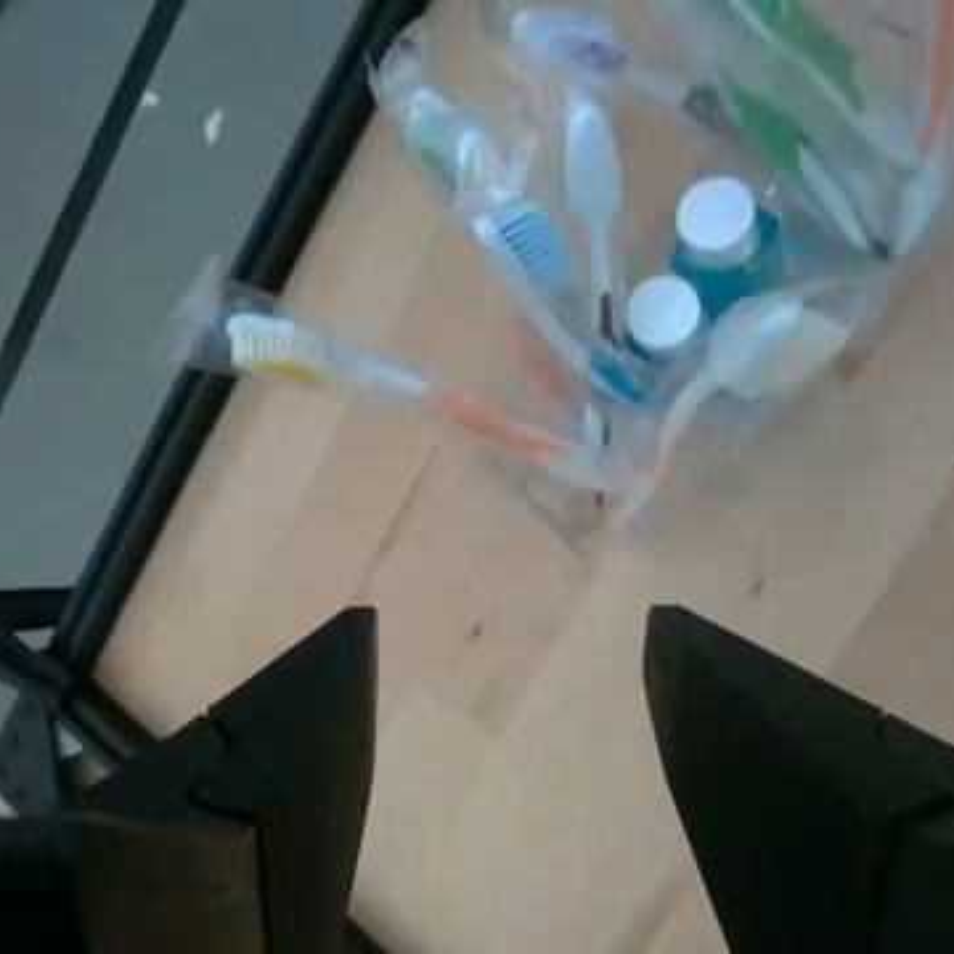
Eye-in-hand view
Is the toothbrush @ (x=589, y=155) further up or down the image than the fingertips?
up
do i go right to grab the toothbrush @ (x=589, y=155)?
yep
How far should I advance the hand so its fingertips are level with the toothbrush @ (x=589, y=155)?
~133 mm
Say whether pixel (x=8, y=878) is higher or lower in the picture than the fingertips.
lower
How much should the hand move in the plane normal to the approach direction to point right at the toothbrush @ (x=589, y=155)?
right 30 mm, up 60 mm
